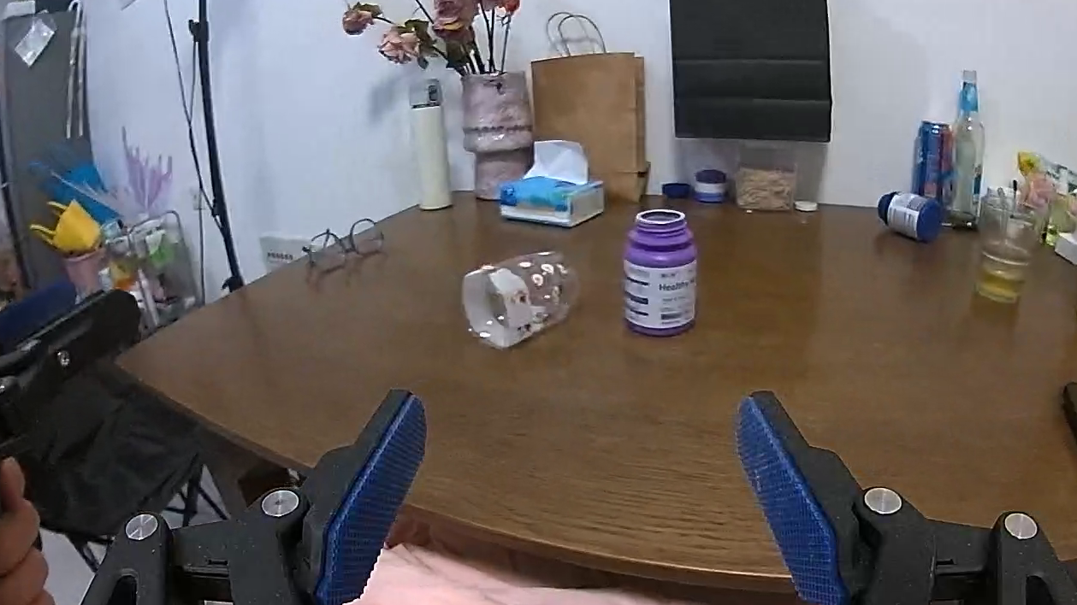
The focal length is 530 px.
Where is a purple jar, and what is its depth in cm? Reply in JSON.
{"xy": [658, 259], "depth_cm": 42.6}
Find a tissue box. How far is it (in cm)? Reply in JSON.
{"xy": [535, 197], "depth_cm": 78.9}
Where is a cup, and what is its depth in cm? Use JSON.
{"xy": [1009, 236], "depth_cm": 43.3}
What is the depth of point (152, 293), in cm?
146.4
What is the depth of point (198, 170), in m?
1.395
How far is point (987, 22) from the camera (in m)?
0.659
